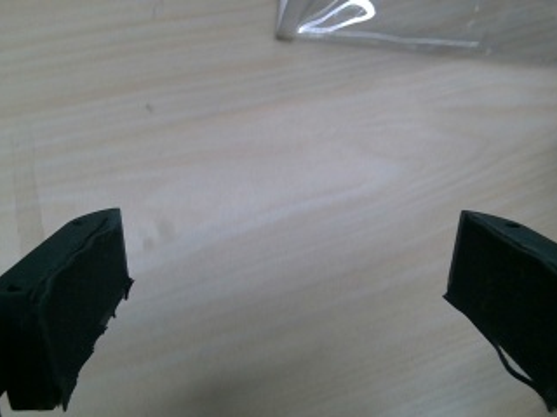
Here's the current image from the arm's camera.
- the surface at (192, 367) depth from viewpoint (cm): 12.9
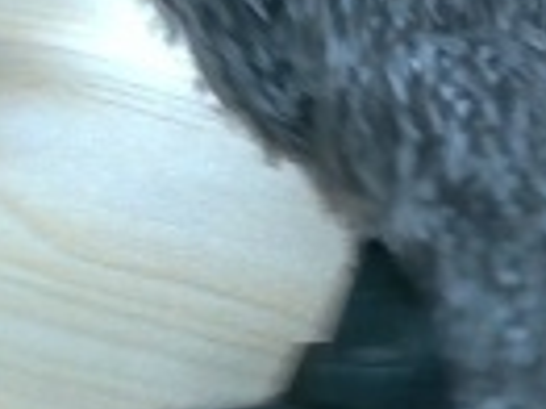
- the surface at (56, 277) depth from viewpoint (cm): 17.2
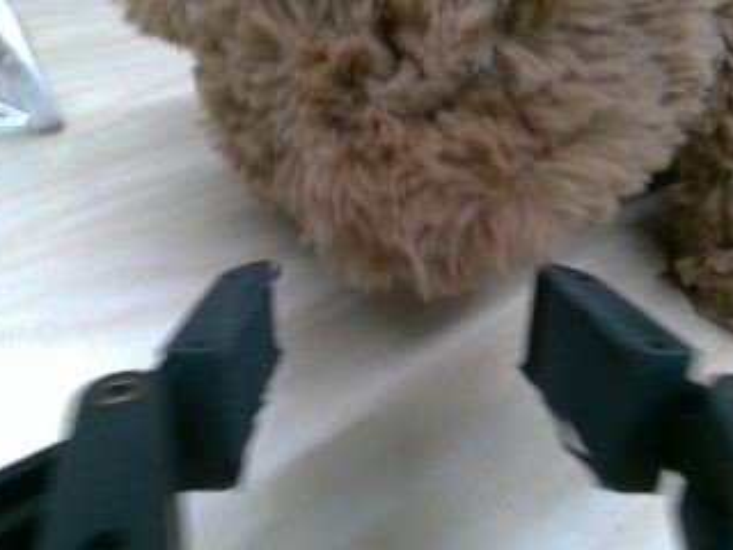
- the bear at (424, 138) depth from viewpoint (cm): 7.4
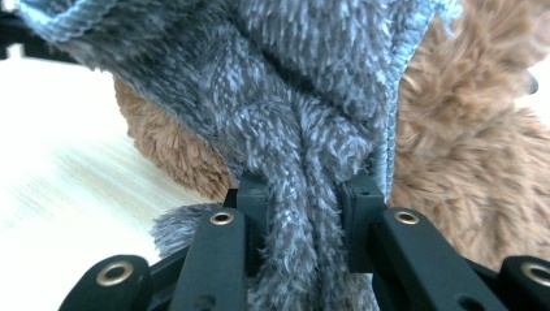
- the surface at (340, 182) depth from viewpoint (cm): 8.2
